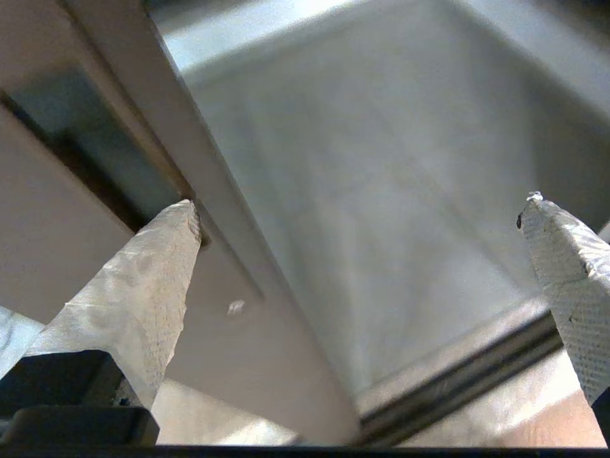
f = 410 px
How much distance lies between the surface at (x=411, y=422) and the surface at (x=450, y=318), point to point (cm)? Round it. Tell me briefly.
The straight-line distance between the surface at (x=411, y=422) and the surface at (x=450, y=318) is 32 cm.
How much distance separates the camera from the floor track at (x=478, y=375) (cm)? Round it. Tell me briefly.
Seen from the camera, the floor track at (x=478, y=375) lies at a depth of 108 cm.
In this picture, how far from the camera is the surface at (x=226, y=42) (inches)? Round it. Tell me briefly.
The camera sees the surface at (x=226, y=42) at a depth of 74 in.
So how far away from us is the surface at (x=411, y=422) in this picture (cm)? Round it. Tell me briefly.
In this image, the depth of the surface at (x=411, y=422) is roughly 105 cm.
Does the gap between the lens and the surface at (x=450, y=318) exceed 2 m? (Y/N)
N
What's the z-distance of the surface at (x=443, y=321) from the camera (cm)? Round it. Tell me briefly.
Along the camera's viewing axis, the surface at (x=443, y=321) is 121 cm out.
